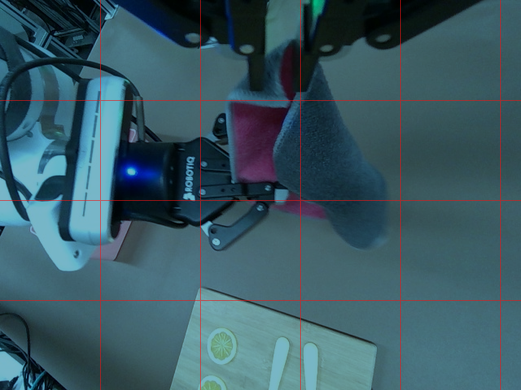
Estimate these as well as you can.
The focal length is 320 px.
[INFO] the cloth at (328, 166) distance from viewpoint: 19.3 cm
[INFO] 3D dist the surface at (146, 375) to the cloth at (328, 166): 63.6 cm
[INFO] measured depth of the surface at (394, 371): 44.4 cm
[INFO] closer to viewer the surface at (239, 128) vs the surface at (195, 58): the surface at (239, 128)
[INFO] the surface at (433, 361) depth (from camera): 42.9 cm
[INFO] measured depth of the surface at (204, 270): 64.6 cm
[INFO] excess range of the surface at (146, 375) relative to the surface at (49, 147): 40.3 cm
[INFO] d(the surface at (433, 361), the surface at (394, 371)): 5.4 cm
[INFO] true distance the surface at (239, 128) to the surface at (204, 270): 50.0 cm
